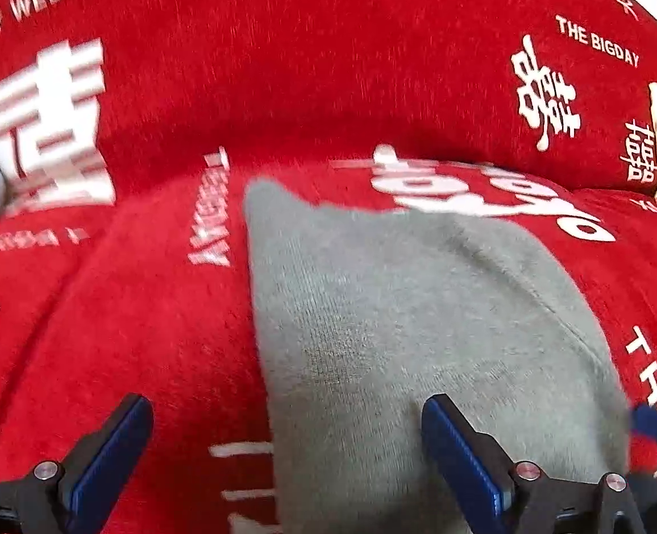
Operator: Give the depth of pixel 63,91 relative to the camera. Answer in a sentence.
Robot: From the viewpoint of this photo, pixel 63,91 is 40.2 centimeters away.
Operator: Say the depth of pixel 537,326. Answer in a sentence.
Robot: The distance from the camera to pixel 537,326 is 16.7 centimeters.
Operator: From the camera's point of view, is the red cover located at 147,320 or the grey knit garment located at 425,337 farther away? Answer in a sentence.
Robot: Checking the grey knit garment located at 425,337 against the red cover located at 147,320, the farther from the camera turns out to be the red cover.
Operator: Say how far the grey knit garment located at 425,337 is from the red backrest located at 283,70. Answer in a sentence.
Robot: The distance of the grey knit garment located at 425,337 from the red backrest located at 283,70 is about 42.7 centimeters.
